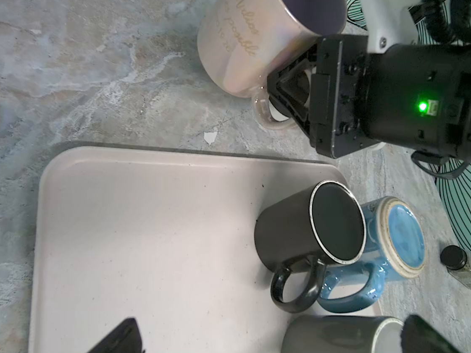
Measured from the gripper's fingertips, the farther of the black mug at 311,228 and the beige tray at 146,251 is the beige tray.
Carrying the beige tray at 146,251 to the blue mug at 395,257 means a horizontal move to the right in the frame.
